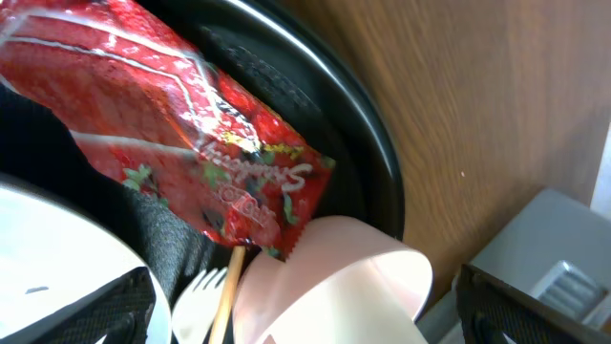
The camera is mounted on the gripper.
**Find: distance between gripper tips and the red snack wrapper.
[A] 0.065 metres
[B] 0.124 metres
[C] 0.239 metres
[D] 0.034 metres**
[A]

